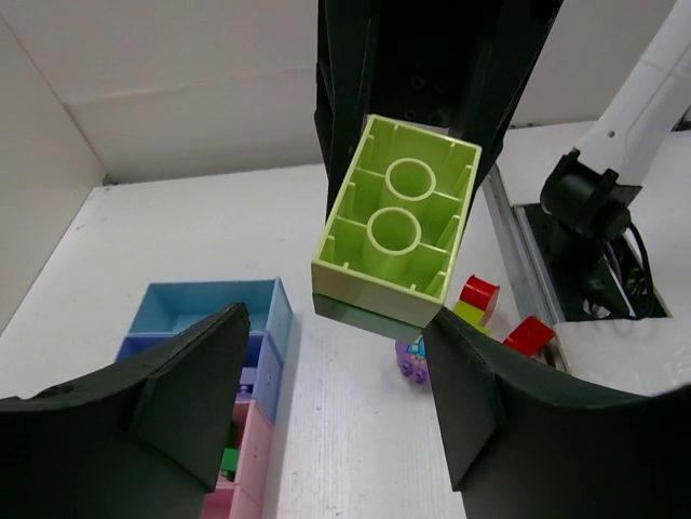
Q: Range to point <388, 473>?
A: Approximately 41.2 cm.
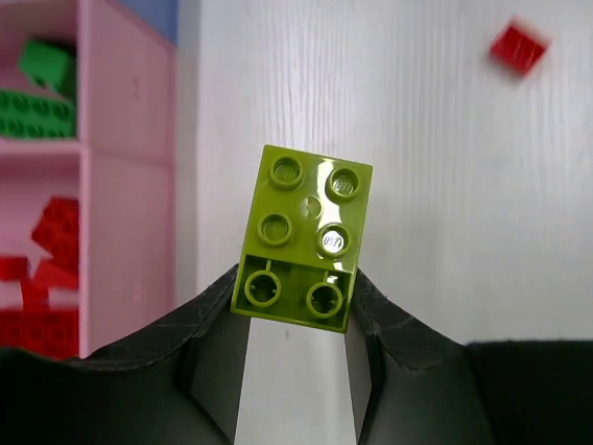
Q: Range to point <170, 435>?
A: Approximately 6.7 cm.
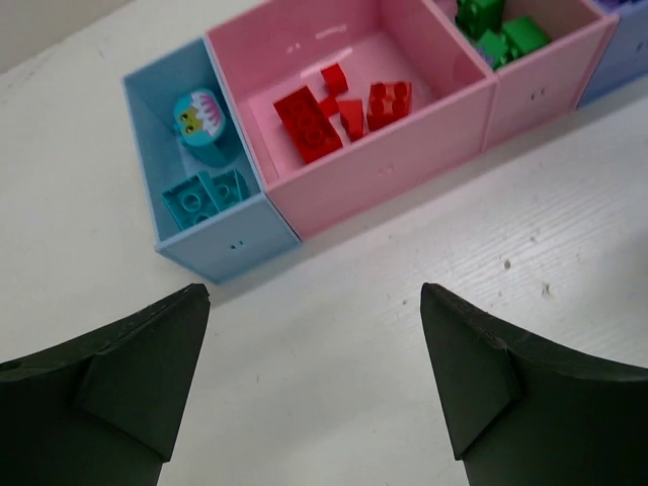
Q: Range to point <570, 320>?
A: Approximately 23.5 cm.
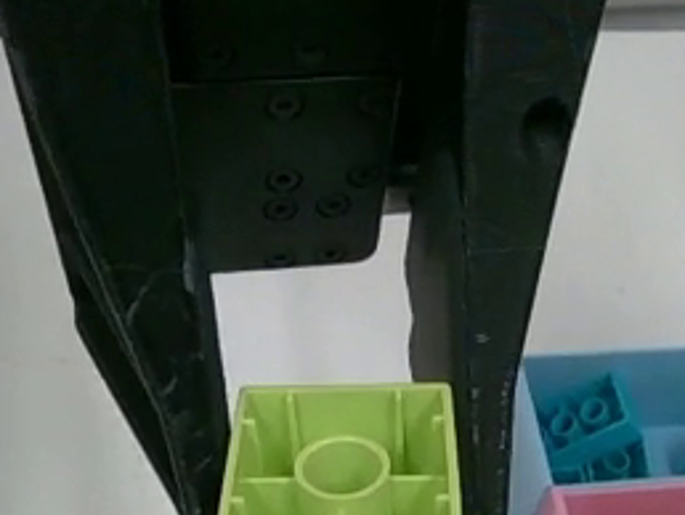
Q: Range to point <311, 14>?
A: Approximately 16.7 cm.
